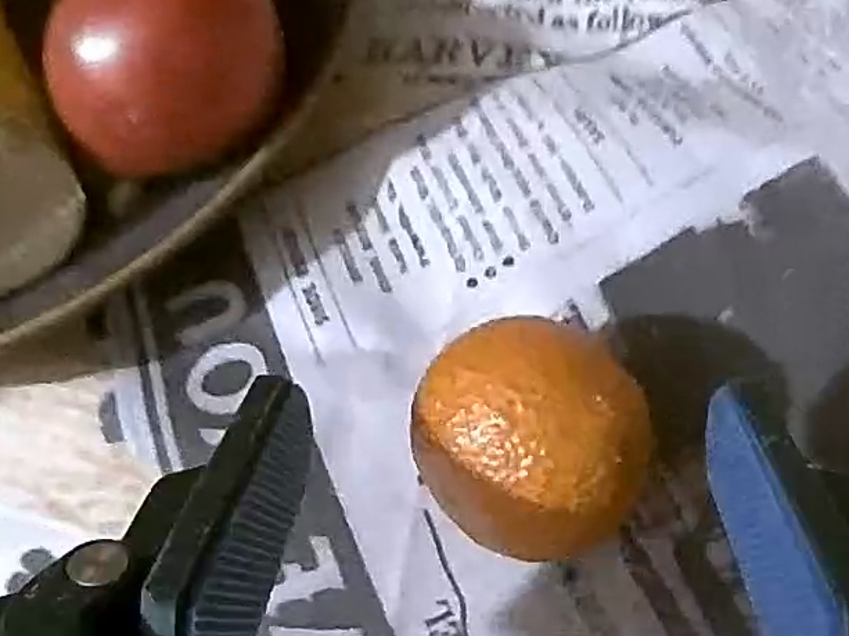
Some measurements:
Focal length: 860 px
Q: At what distance from the camera does the loose mandarin at [532, 438] appear in centimetres? Format: JSON
A: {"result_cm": 11}
Q: what depth is the dark plate at [125, 239] at
Give it in centimetres. Format: JSON
A: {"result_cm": 15}
Q: the loose mandarin at [532, 438], width
Give it in centimetres. Format: JSON
A: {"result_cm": 4}
